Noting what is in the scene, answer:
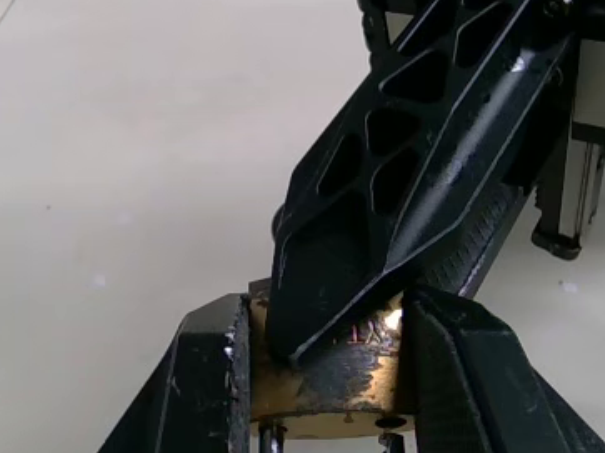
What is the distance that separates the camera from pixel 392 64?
0.105m

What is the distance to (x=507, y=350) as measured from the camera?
0.074m

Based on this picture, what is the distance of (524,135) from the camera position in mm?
107

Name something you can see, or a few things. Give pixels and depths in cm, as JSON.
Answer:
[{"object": "brass padlock", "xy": [324, 387], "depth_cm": 8.6}]

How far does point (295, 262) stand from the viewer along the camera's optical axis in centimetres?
9.6

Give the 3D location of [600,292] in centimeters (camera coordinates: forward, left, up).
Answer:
(25.4, -11.3, -2.5)

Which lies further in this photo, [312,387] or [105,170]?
[105,170]

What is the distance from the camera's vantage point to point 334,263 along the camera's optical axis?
0.306 ft

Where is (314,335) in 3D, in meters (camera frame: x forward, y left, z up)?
(0.085, -0.001, -0.014)

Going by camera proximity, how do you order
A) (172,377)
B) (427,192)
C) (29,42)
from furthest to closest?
(29,42), (427,192), (172,377)

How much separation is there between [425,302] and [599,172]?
69mm

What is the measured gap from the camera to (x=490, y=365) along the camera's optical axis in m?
0.072

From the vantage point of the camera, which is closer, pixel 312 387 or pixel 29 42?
pixel 312 387

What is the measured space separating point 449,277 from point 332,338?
0.95 inches

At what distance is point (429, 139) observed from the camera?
0.093 meters

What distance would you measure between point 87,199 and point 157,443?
228 mm

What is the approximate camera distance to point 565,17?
107 millimetres
